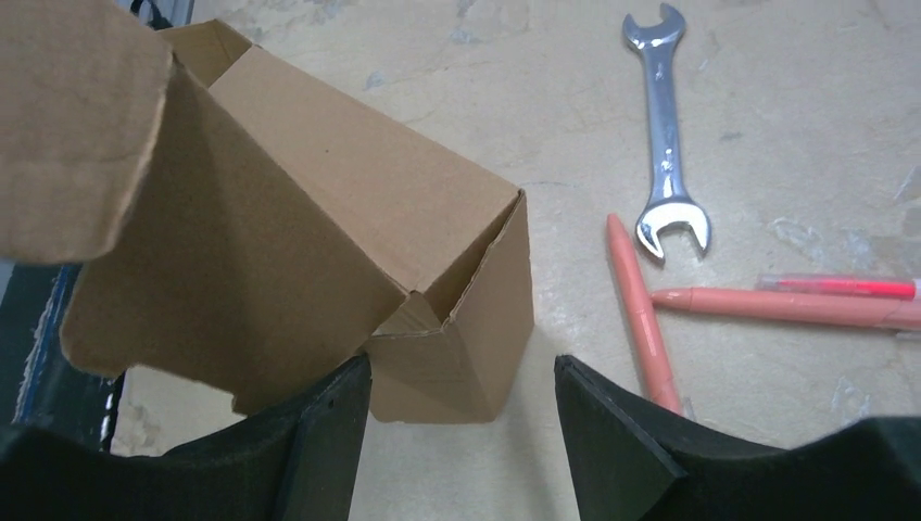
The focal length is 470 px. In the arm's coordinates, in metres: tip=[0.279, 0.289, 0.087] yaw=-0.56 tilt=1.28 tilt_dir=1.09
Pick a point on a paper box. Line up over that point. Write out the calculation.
Paper box: at (312, 239)
Where the gripper would land: (471, 358)
Gap right in the picture ~ -0.016 m
Gap up in the picture ~ 0.009 m
Picture right, in the arm's axes = (cos(yaw), sin(yaw)) = (cos(-0.56), sin(-0.56)) = (0.847, -0.531)
Picture up, in the arm's axes = (-sin(yaw), cos(yaw)) = (0.531, 0.847)
Move = gap right * picture right + gap up * picture up = -0.016 * (0.847, -0.531) + 0.009 * (0.531, 0.847) = (-0.009, 0.016) m
New position = tip + move = (0.279, 0.289) + (-0.009, 0.016) = (0.270, 0.305) m
Length of the move = sqrt((-0.009)**2 + 0.016**2) = 0.018 m
Lined up already (within 0.02 m)? 0.018 < 0.02, so yes
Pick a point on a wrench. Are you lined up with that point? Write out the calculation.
Wrench: at (672, 211)
Where the gripper would land: (471, 358)
Gap right in the picture ~ 0.085 m
Gap up in the picture ~ 0.081 m
Picture right, in the arm's axes = (cos(yaw), sin(yaw)) = (cos(-0.56), sin(-0.56)) = (0.847, -0.531)
Picture up, in the arm's axes = (-sin(yaw), cos(yaw)) = (0.531, 0.847)
Move = gap right * picture right + gap up * picture up = 0.085 * (0.847, -0.531) + 0.081 * (0.531, 0.847) = (0.115, 0.023) m
New position = tip + move = (0.279, 0.289) + (0.115, 0.023) = (0.394, 0.312) m
Length of the move = sqrt(0.115**2 + 0.023**2) = 0.117 m
Lined up (within 0.02 m)? 0.117 >= 0.02, so no
